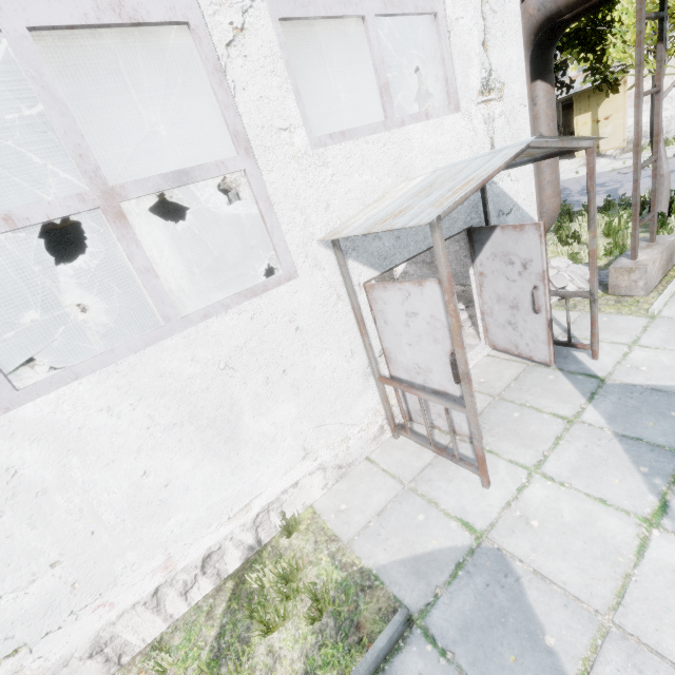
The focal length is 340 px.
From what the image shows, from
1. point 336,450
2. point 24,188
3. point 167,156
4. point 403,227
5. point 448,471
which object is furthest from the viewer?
point 167,156

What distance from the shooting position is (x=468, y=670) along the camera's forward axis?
2502mm

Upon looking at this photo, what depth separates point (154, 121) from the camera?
10.3m

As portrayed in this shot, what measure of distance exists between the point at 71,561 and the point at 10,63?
7867 millimetres

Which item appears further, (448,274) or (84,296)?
(84,296)

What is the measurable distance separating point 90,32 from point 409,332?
3.94 metres

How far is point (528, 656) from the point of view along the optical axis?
8.10 feet

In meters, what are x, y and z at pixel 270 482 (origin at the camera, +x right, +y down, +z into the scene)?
(-0.78, 1.69, 3.94)

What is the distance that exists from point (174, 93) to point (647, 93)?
10.2m

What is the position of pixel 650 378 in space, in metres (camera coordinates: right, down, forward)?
(4.13, 0.54, 4.45)

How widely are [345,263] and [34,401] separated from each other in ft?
10.1

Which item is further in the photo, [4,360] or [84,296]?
[84,296]

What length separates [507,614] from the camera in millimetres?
2723

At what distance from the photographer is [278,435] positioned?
154 inches

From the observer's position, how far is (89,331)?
53.5 ft

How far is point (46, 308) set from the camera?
16453 millimetres

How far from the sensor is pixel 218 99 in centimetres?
307

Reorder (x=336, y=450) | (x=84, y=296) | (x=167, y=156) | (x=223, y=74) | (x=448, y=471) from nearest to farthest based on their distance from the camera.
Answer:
(x=223, y=74), (x=448, y=471), (x=336, y=450), (x=167, y=156), (x=84, y=296)

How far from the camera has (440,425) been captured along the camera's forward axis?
463 centimetres

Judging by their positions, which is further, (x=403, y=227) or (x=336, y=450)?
(x=336, y=450)

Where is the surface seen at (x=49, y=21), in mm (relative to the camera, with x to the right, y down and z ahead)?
(-2037, -2230, 2383)

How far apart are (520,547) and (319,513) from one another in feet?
7.22

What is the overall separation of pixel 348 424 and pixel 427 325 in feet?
5.50
